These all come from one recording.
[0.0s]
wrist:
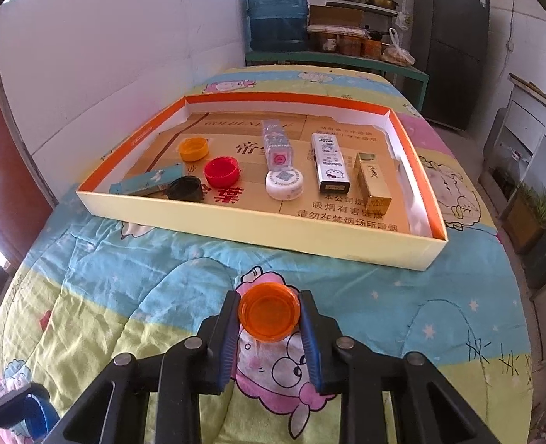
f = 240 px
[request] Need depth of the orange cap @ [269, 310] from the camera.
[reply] 11 cm, roughly.
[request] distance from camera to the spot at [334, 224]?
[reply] 13 cm from the camera.
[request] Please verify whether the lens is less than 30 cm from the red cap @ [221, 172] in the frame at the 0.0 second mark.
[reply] Yes.
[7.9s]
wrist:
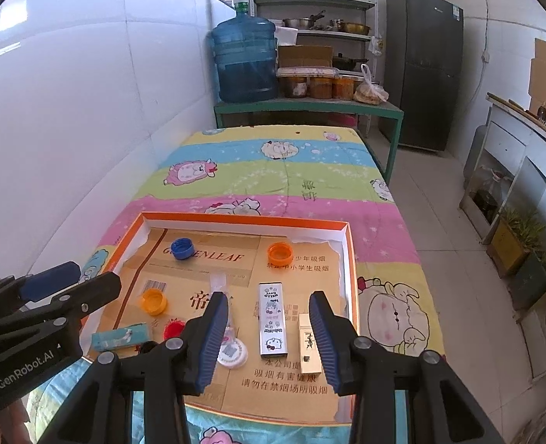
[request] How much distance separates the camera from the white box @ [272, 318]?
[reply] Around 22 cm.
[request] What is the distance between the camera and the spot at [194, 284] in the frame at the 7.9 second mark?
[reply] Close to 26 cm.
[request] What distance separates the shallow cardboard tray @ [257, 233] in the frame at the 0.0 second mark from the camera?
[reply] Roughly 15 cm from the viewpoint.
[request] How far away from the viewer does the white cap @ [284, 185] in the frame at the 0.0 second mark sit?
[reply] It's about 18 cm away.
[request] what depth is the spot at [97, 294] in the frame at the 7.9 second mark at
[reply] Around 11 cm.
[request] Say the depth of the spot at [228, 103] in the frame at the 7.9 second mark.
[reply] About 94 cm from the camera.
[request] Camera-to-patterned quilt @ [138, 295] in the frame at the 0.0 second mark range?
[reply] About 14 cm from the camera.
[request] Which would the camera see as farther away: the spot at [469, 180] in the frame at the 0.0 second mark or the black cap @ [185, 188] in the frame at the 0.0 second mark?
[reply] I'd go with the spot at [469, 180] in the frame at the 0.0 second mark.
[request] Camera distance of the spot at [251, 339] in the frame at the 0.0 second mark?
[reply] Close to 12 cm.
